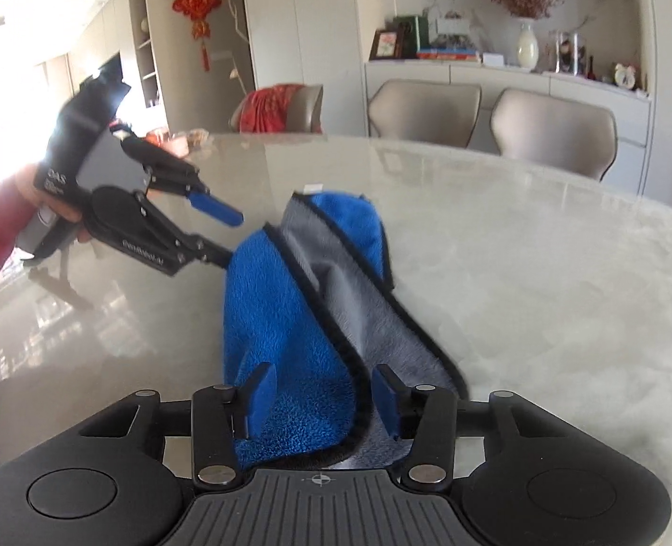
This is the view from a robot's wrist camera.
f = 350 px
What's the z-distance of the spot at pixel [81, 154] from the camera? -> 19.0cm.
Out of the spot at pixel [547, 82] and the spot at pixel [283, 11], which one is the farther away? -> The spot at pixel [283, 11].
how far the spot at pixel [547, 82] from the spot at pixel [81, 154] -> 139.4cm.
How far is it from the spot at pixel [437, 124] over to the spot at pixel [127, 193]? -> 117.7cm.
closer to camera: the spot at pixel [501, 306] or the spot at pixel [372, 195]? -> The spot at pixel [501, 306].
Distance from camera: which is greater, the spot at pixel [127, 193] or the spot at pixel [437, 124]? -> The spot at pixel [437, 124].
